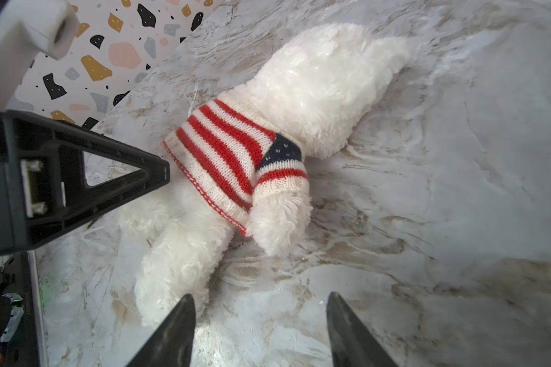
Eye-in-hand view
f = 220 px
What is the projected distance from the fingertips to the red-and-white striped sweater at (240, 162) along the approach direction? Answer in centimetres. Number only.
9.6

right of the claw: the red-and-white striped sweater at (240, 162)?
no

